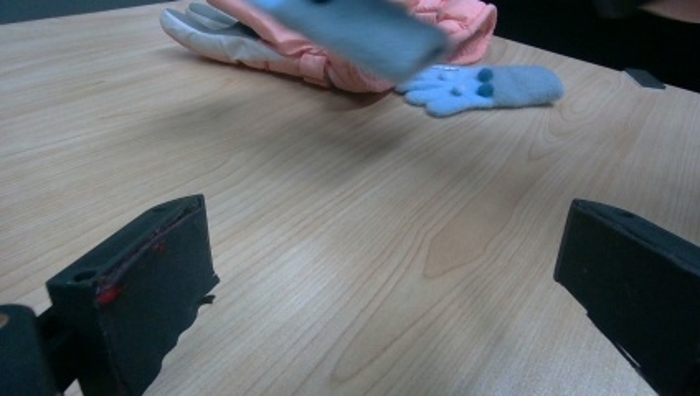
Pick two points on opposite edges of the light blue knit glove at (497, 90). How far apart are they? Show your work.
Actual size ≈ 13.5 cm
Endpoints: (397, 90), (562, 90)
Apparent size = 562 − 397 = 165 px
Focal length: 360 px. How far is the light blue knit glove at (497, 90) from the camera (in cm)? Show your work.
Distance from the camera = focal length × actual size / apparent size = 360 × 13.5 / 165 = 29.5 cm
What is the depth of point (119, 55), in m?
0.32
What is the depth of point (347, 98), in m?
0.28
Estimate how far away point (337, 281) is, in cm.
15.0
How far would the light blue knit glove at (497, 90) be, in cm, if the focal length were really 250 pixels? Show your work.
Distance from the camera = focal length × actual size / apparent size = 250 × 13.5 / 165 = 20.5 cm
